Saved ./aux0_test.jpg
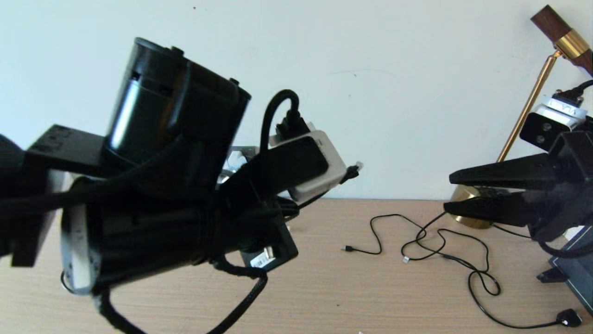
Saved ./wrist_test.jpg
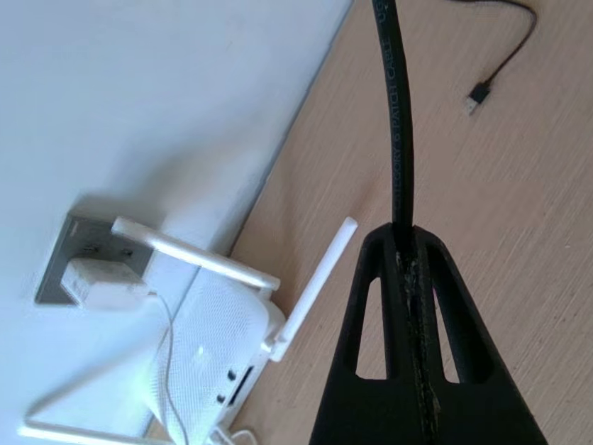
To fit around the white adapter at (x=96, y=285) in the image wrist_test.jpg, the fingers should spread 46 millimetres.
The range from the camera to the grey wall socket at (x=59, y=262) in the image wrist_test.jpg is 391 millimetres.
